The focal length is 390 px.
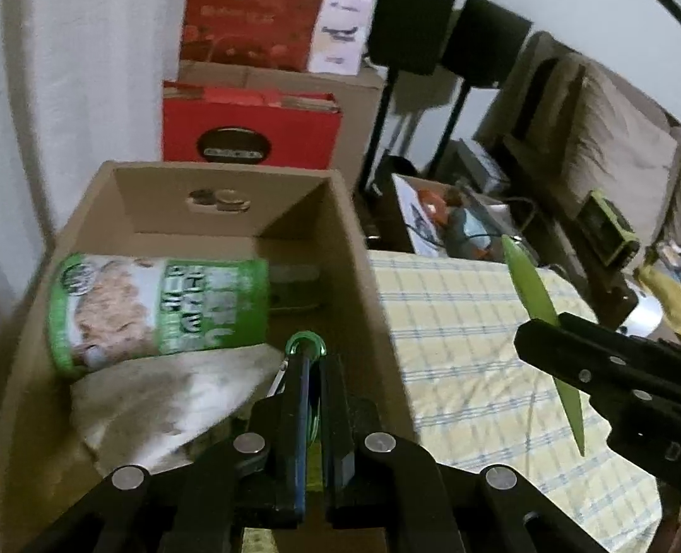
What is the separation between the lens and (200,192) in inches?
13.26

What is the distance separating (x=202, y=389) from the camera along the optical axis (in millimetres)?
170

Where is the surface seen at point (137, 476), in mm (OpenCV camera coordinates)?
(-41, 42, 63)

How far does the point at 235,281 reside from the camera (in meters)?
0.220

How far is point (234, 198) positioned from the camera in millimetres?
350

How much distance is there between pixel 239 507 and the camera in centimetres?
6.4

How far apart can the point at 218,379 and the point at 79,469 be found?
0.134m

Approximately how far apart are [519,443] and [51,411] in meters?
0.382

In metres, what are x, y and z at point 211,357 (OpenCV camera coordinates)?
(-0.066, 0.042, 0.188)

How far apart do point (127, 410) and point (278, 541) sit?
0.126 m

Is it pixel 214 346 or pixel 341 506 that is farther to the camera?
pixel 214 346

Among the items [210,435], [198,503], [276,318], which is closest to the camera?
[198,503]

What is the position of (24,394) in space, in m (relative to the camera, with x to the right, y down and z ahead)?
(-0.172, 0.066, 0.152)

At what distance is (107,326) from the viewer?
0.627 ft

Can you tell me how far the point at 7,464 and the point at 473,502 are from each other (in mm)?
207

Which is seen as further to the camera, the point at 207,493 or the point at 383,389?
the point at 383,389

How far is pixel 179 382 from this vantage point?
0.171 metres

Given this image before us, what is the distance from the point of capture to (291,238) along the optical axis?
0.401 meters

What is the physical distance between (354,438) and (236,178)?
0.295m

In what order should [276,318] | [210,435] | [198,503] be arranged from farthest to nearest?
[276,318] > [210,435] > [198,503]

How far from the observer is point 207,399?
0.168 metres

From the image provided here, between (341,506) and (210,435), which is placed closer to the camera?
(341,506)

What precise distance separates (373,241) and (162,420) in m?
0.648
